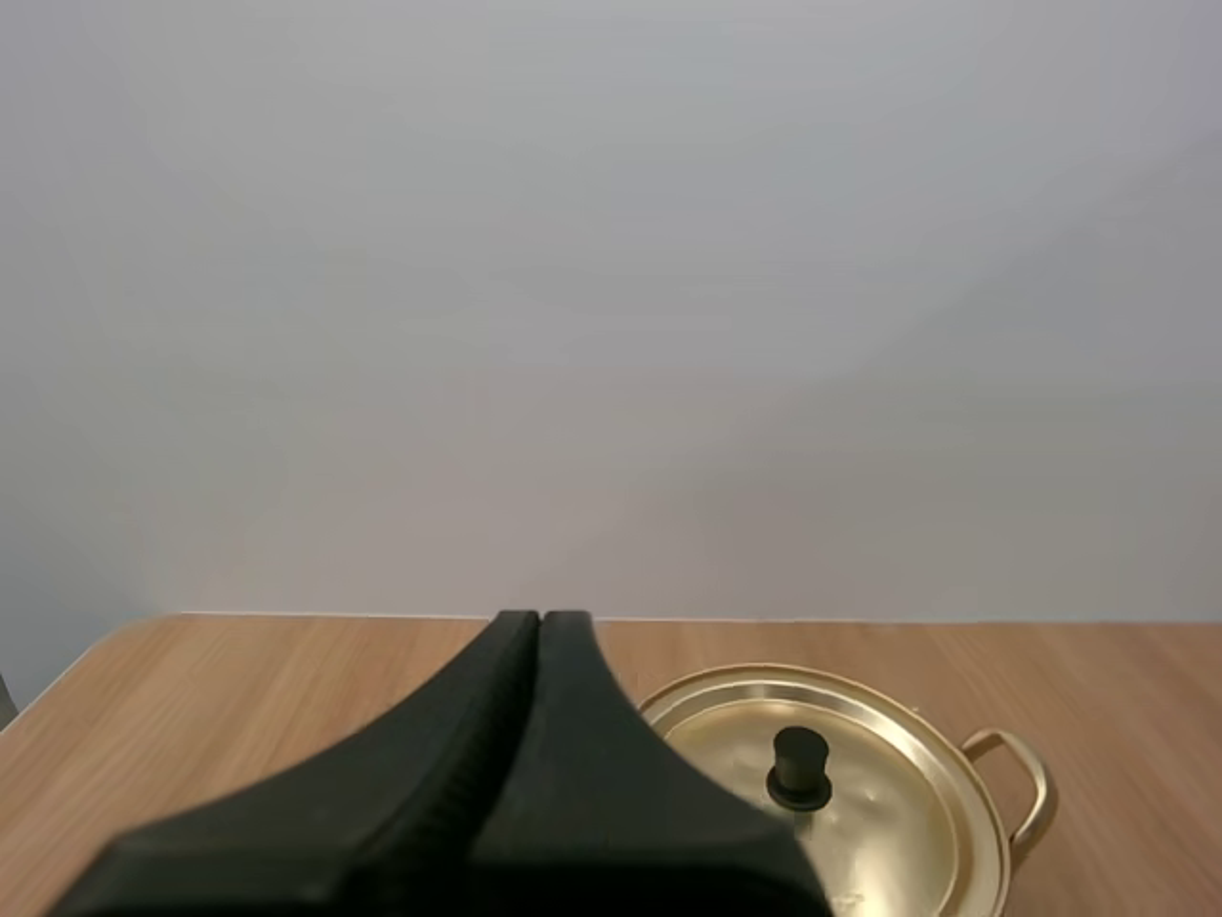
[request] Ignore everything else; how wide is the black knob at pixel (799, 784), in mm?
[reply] 21 mm
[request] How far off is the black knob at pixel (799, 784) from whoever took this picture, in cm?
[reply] 30.9 cm
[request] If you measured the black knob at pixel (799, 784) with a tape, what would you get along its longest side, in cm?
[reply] 3.4 cm
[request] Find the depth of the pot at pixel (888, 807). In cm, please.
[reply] 31.6 cm
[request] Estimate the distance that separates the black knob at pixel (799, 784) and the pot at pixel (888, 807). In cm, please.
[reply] 4.3 cm
